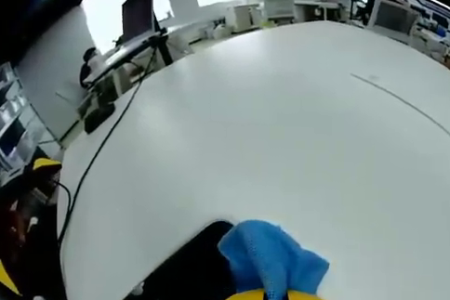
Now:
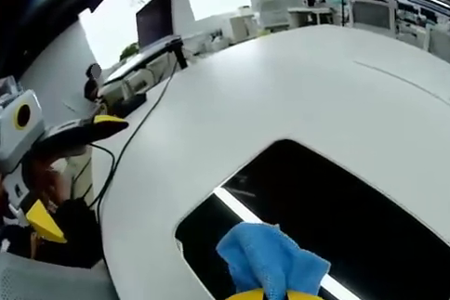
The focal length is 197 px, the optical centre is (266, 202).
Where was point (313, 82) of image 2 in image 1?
[292, 108]
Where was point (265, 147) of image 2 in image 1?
[199, 231]
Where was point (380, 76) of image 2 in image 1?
[385, 100]
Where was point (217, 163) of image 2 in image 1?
[149, 241]
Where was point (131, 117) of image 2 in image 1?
[96, 133]
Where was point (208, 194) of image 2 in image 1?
[140, 282]
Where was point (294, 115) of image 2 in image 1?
[249, 172]
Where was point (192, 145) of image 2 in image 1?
[132, 202]
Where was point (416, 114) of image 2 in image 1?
[423, 170]
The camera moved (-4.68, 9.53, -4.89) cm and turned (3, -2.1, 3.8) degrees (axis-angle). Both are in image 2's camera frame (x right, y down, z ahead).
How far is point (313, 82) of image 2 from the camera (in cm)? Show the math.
Same point in image 1: (292, 108)
Lens distortion: too large to triangulate
Depth ≈ 28.4 cm
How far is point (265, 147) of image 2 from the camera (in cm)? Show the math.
Same point in image 1: (199, 231)
Lens distortion: small
Corrected for the turn = (199, 231) rotated by (-3, 2.1, -3.8) degrees = (209, 245)
Shift in y = 245 - 147 = 98 px
Pixels from centre = 245 - 202 = 43 px
Depth = (focal length · move down - pixels from centre · move ahead) / shift = (197 · 9.53 - 43 · (-4.89)) / 98 = (1877.41 - (-210.27)) / 98 = 2087.68 / 98 = 21.3 cm
